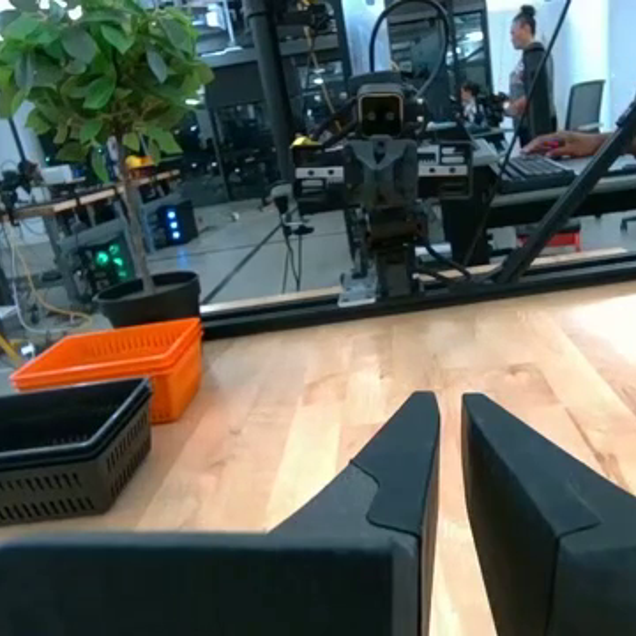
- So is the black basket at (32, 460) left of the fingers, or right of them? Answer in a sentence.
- The lateral correction needed for the black basket at (32, 460) is to the left.
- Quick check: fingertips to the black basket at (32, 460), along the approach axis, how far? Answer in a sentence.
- Along where the gripper points, the separation between its tips and the black basket at (32, 460) is 242 mm.
